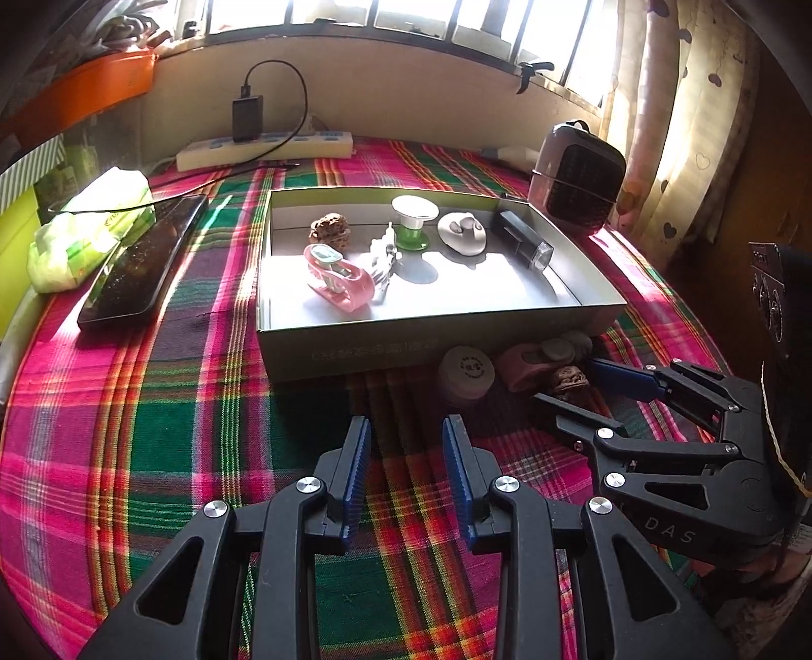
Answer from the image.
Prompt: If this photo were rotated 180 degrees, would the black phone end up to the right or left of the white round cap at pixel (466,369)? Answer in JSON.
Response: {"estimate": "right"}

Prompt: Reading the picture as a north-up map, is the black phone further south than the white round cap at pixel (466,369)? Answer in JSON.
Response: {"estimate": "no"}

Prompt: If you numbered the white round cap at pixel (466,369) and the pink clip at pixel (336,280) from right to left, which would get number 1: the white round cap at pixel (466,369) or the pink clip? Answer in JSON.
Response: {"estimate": "the white round cap"}

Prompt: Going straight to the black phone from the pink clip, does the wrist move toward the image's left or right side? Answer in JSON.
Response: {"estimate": "left"}

